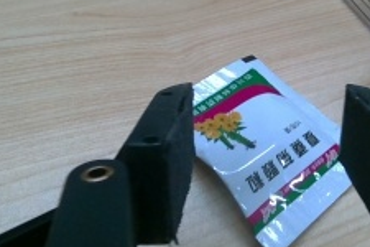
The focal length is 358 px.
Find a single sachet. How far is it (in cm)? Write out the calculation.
Pixel: (267, 148)
Endpoints: (219, 71), (320, 215)
Apparent size = sqrt((320 - 219)**2 + (215 - 71)**2) = 176 px
Physical size ~ 8.3 cm
Distance from the camera = focal length * physical size / apparent size = 358 * 8.3 / 176 = 16.9 cm
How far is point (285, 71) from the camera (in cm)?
19.8
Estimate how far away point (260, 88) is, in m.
0.18
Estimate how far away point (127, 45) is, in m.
0.20
